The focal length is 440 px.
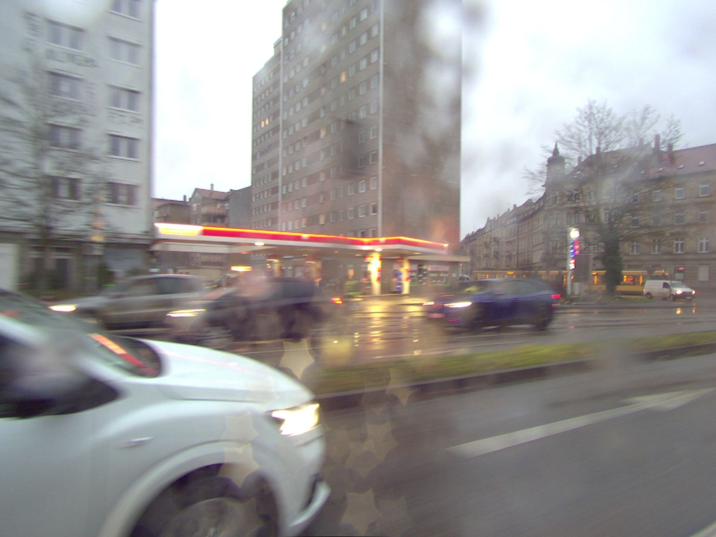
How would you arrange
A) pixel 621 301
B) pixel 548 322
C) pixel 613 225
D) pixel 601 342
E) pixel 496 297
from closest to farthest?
pixel 548 322 → pixel 601 342 → pixel 496 297 → pixel 621 301 → pixel 613 225

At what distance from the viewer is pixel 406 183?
50515mm

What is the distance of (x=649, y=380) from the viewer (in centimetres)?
705

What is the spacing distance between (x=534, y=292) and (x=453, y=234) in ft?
137

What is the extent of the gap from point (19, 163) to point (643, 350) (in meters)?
28.5

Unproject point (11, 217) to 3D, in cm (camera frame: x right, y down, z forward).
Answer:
(-1528, -219, 1885)

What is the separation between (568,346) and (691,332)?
500 centimetres

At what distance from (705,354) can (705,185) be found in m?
65.6

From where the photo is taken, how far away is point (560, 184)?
74437mm

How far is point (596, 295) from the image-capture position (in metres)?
33.4

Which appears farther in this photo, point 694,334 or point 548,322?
point 694,334

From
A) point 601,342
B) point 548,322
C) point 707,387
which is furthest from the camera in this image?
point 601,342

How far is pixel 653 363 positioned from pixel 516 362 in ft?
10.0

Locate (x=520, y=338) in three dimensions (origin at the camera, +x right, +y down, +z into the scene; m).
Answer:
(2.95, 1.22, 8.14)

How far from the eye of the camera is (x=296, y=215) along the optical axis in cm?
6377

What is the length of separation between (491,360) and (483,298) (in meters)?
6.49

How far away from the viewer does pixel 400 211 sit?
5006cm

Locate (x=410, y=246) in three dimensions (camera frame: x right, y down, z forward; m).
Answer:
(4.00, -1.66, 34.34)

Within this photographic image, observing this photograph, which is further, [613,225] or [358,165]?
[613,225]

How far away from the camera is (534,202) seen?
128 ft

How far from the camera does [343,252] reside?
5687mm

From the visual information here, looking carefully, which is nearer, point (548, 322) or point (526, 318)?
point (548, 322)

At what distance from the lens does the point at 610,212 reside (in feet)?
119
